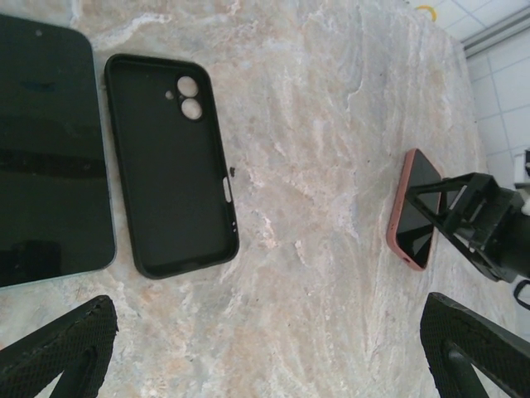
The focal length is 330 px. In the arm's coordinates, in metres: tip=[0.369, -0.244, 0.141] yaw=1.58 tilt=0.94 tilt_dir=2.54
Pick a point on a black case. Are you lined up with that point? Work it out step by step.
Black case: at (170, 166)
Where the gripper would land if lowered vertically: (134, 296)
Offset right in the picture ≈ 0.016 m
Offset up in the picture ≈ 0.087 m
Picture right, in the arm's axes = (cos(yaw), sin(yaw)) = (cos(1.58), sin(1.58)) = (-0.009, 1.000)
Picture up, in the arm's axes = (-sin(yaw), cos(yaw)) = (-1.000, -0.009)
Move = offset right × picture right + offset up × picture up = 0.016 × (-0.009, 1.000) + 0.087 × (-1.000, -0.009) = (-0.087, 0.015) m
Goal = tip + move = (0.369, -0.244) + (-0.087, 0.015) = (0.282, -0.229) m
Length of the move = √((-0.087)² + 0.015²) = 0.088 m
Lined up (within 0.02 m)? 0.088 ≥ 0.02, so no
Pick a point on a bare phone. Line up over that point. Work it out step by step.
Bare phone: at (406, 220)
Where the gripper would land if lowered vertically: (134, 296)
Offset right in the picture ≈ 0.295 m
Offset up in the picture ≈ 0.075 m
Picture right, in the arm's axes = (cos(yaw), sin(yaw)) = (cos(1.58), sin(1.58)) = (-0.009, 1.000)
Picture up, in the arm's axes = (-sin(yaw), cos(yaw)) = (-1.000, -0.009)
Move = offset right × picture right + offset up × picture up = 0.295 × (-0.009, 1.000) + 0.075 × (-1.000, -0.009) = (-0.078, 0.294) m
Goal = tip + move = (0.369, -0.244) + (-0.078, 0.294) = (0.291, 0.050) m
Length of the move = √((-0.078)² + 0.294²) = 0.304 m
Lined up before moving (within 0.02 m)? 0.304 ≥ 0.02, so no
